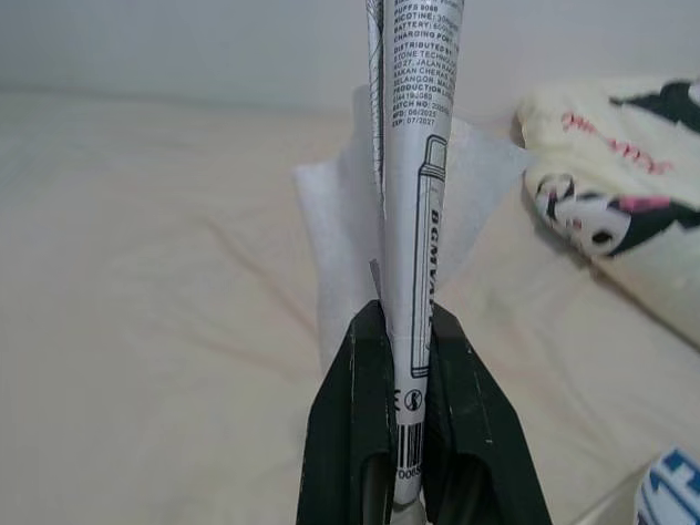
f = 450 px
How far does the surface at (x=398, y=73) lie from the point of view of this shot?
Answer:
Approx. 0.087 meters
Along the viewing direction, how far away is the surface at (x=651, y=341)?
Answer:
Approx. 0.392 meters
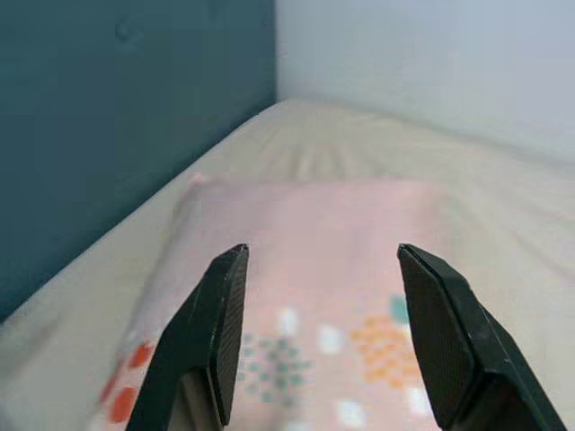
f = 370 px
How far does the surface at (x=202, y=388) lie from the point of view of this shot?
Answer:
Approx. 0.071 meters
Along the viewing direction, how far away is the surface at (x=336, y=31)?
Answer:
Approx. 0.829 meters
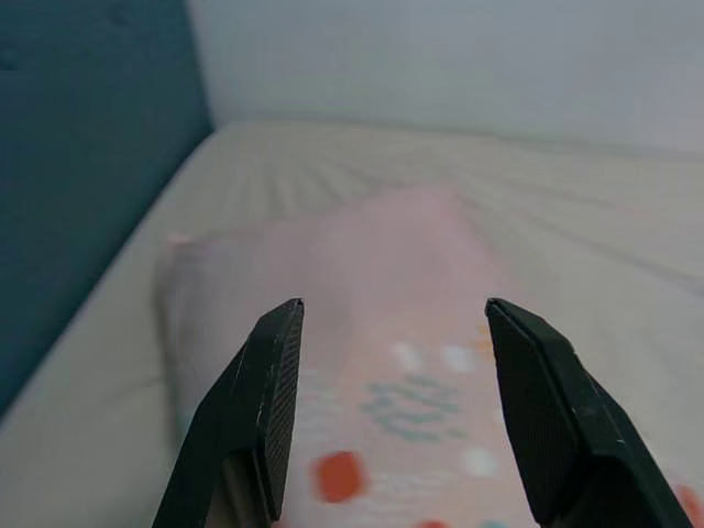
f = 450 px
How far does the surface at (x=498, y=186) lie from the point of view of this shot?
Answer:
Approx. 0.781 meters
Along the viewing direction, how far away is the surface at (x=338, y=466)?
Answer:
Approx. 0.259 meters
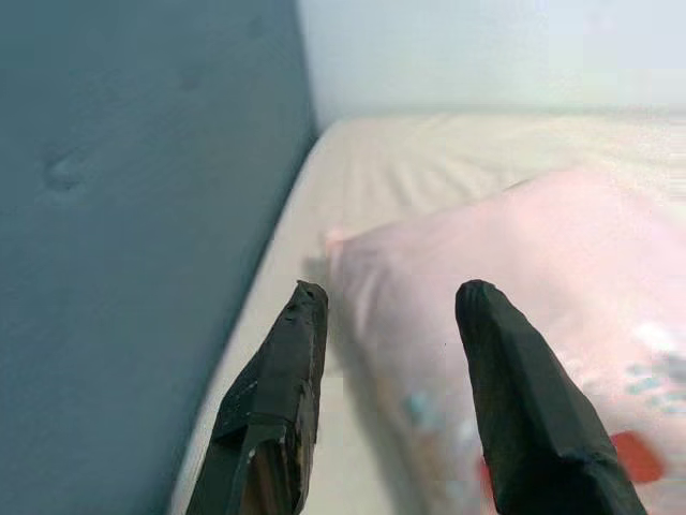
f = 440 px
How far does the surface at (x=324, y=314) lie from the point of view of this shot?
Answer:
Approx. 0.100 meters
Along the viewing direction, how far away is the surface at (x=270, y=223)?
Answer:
Approx. 0.711 meters
